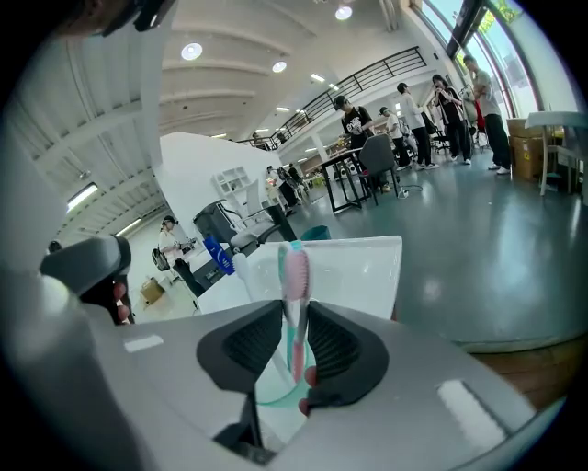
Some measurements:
The camera sees the spot at (362, 178) at a depth of one hundred eighty-two centimetres.
The estimated depth of the spot at (261, 115) from the camera is five hundred eighty-nine centimetres.
The distance between the lens and the spot at (318, 115) is four hundred eighty-eight centimetres.
The camera sees the spot at (303, 132) at a depth of five hundred fourteen centimetres.
The estimated distance from the spot at (303, 132) to the spot at (273, 198) is three hundred thirty-two centimetres.
The distance from the camera to the spot at (195, 222) is two hundred twenty-two centimetres.
Straight-line distance, the spot at (382, 200) to the spot at (318, 115): five hundred sixty centimetres.
The distance separating the spot at (362, 178) and the spot at (261, 115) is roughly seven hundred twenty-nine centimetres.
